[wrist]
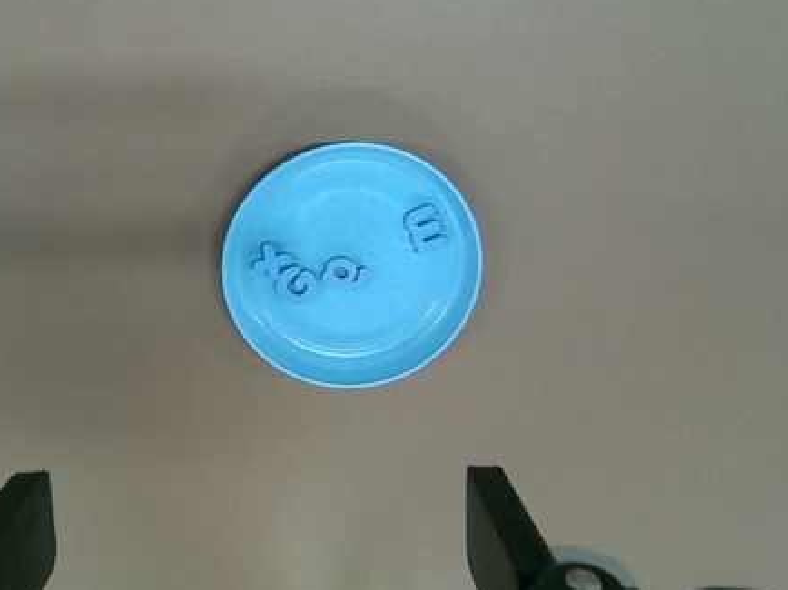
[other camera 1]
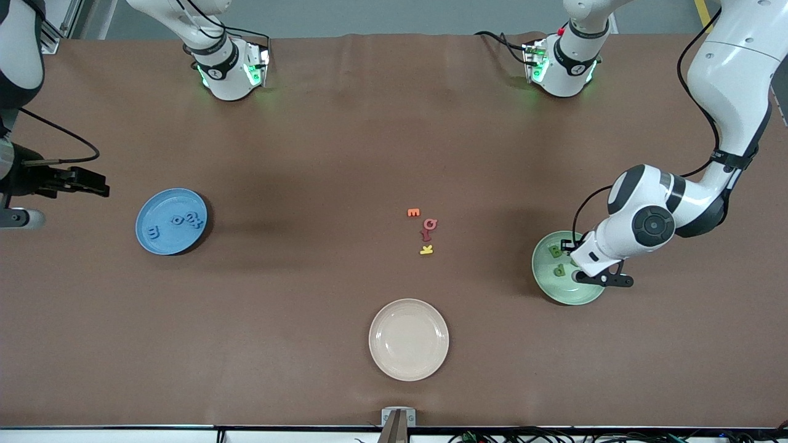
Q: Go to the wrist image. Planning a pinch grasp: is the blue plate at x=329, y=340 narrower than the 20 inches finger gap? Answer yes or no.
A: Yes
